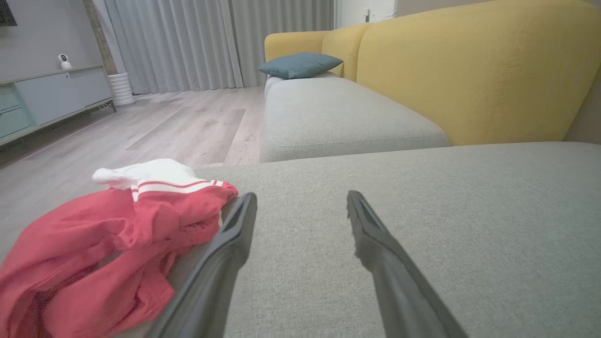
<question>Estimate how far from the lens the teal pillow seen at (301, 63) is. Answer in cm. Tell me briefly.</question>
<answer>The estimated depth of the teal pillow seen at (301, 63) from the camera is 160.7 cm.</answer>
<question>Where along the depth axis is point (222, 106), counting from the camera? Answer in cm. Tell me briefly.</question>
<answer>From where the picture was taken, point (222, 106) is about 246.7 cm away.</answer>
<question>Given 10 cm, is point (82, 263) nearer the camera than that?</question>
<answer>no</answer>
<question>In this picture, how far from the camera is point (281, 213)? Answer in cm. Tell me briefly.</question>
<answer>The z-distance from the camera to point (281, 213) is 30.4 cm.</answer>
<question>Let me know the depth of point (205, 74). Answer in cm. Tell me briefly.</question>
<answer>The range from the camera to point (205, 74) is 341.4 cm.</answer>
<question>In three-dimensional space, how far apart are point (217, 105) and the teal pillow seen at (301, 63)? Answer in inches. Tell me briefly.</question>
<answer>Measured point to point, point (217, 105) and the teal pillow seen at (301, 63) are 50.8 in apart.</answer>
